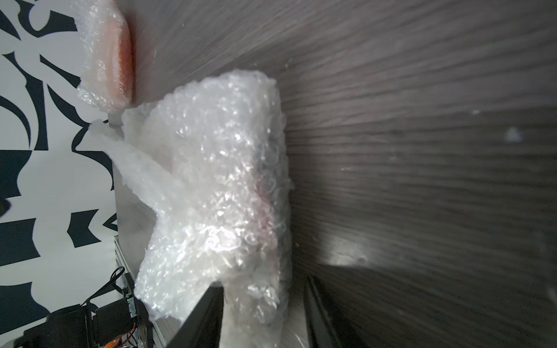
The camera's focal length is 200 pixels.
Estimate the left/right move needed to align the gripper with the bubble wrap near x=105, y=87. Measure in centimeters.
left by 25.0 cm

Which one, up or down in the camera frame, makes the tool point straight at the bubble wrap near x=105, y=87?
up

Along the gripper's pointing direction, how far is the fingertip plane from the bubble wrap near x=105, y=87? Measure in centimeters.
24.7 cm

